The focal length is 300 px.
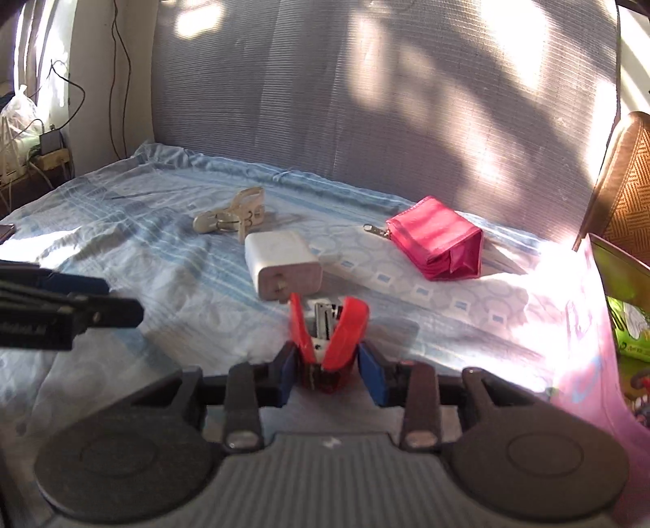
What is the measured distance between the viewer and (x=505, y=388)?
0.07 meters

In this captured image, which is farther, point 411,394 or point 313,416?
point 313,416

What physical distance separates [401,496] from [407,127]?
37.8 centimetres

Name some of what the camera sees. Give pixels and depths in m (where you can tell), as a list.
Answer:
- red stapler [327,337]
- bed sheet [163,284]: 0.204 m

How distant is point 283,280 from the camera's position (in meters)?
0.20

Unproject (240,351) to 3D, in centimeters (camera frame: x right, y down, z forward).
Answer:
(-5.2, 3.9, 16.7)

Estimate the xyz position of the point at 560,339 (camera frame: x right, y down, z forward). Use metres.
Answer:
(0.194, 0.047, 0.202)

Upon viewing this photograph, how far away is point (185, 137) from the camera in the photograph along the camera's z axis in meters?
0.48

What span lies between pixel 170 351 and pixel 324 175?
1.088ft

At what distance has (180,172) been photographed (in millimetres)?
438

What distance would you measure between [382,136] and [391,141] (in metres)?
0.01

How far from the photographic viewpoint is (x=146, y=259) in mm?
228

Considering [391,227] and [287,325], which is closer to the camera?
[287,325]

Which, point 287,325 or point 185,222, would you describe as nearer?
point 287,325

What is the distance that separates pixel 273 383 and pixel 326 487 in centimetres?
4.8

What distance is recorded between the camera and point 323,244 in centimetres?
28.4

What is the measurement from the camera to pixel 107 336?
0.509 ft

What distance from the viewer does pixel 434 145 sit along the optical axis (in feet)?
1.08
